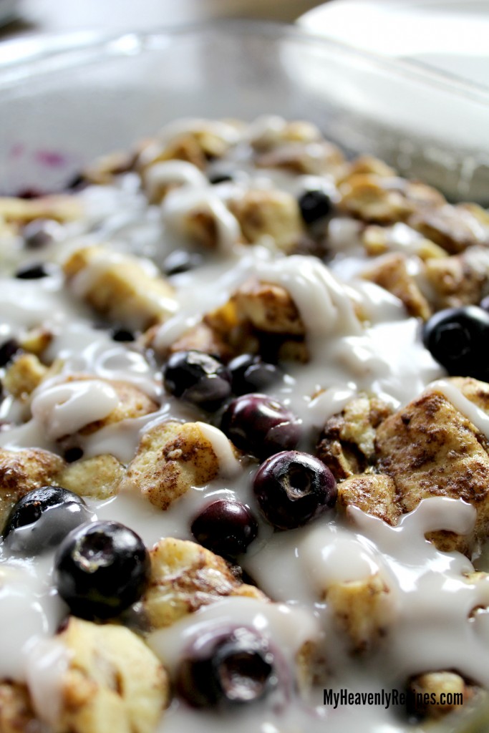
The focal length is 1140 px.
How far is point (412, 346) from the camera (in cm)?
21.2
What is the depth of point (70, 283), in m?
0.236
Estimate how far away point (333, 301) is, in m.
0.210
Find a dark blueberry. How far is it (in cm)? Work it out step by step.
Position in the image: (227, 671)
Edges: (177, 685), (273, 658)
Apparent size = √((273 - 177)² + (685 - 658)²) = 100 px
Real size ≈ 1.4 cm
Depth = focal length × real size / apparent size = 1140 × 1.4 / 100 = 16.0 cm
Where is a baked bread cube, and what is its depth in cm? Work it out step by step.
Position in the image: (187, 581)
Edges: (148, 585), (261, 591)
Apparent size = √((261 - 148)² + (591 - 585)²) = 113 px
Real size ≈ 1.7 cm
Depth = focal length × real size / apparent size = 1140 × 1.7 / 113 = 17.2 cm
